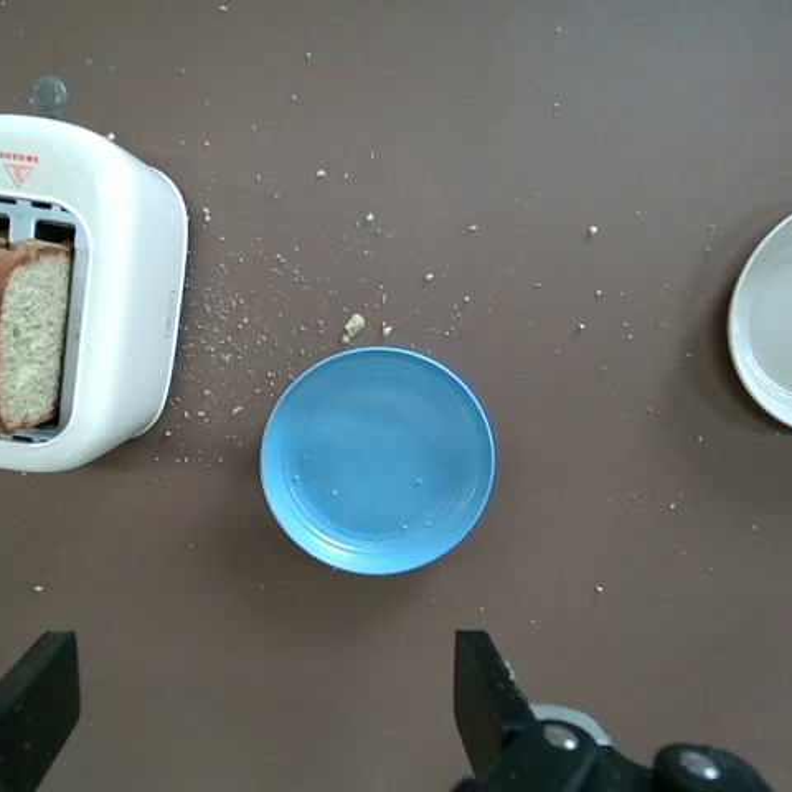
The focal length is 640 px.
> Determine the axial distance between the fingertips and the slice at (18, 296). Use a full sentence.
In the pointing direction, the distance still to close between the jaws and the slice at (18, 296) is 18.7 cm.
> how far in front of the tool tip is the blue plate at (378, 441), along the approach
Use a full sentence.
The approach-axis offset between the TCP and the blue plate at (378, 441) is 39.3 cm.
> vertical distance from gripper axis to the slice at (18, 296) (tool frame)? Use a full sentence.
Looking through the wrist camera, the vertical separation between the gripper's forward line and the slice at (18, 296) is 10.4 cm up.
